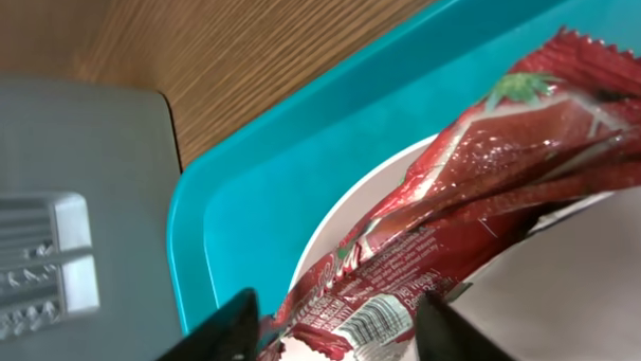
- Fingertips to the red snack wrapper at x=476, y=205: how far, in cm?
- About 4.7cm.
